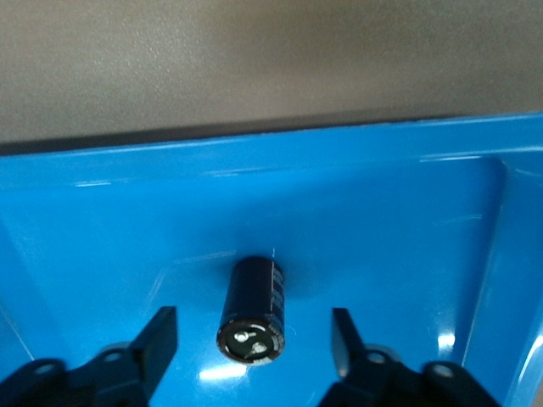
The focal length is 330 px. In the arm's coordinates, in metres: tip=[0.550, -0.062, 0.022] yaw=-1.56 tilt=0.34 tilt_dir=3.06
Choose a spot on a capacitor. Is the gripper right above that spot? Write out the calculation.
Capacitor: pixel (253, 306)
Spot straight below the gripper: (253, 331)
Gap right in the image ≈ 0.001 m
Gap up in the image ≈ 0.024 m
Image right, in the arm's axes = (cos(yaw), sin(yaw)) = (cos(-1.56), sin(-1.56)) = (0.011, -1.000)
Image up, in the arm's axes = (-sin(yaw), cos(yaw)) = (1.000, 0.011)
Move = gap right * image right + gap up * image up = 0.001 * (0.011, -1.000) + 0.024 * (1.000, 0.011) = (0.024, -0.001) m
Goal = tip + move = (0.550, -0.062) + (0.024, -0.001) = (0.574, -0.063) m
Distance to move = sqrt(0.024^2 + (-0.001)^2) = 0.024 m
Lined up (within 0.02 m)? 0.024 >= 0.02, so no
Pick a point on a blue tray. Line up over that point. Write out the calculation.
Blue tray: pixel (339, 195)
Spot straight below the gripper: (253, 331)
Gap right in the image ≈ 0.043 m
Gap up in the image ≈ 0.063 m
Image right, in the arm's axes = (cos(yaw), sin(yaw)) = (cos(-1.56), sin(-1.56)) = (0.011, -1.000)
Image up, in the arm's axes = (-sin(yaw), cos(yaw)) = (1.000, 0.011)
Move = gap right * image right + gap up * image up = 0.043 * (0.011, -1.000) + 0.063 * (1.000, 0.011) = (0.063, -0.042) m
Goal = tip + move = (0.550, -0.062) + (0.063, -0.042) = (0.613, -0.104) m
Distance to move = sqrt(0.063^2 + (-0.042)^2) = 0.076 m
Lined up before the move (within 0.02 m)? 0.076 >= 0.02, so no
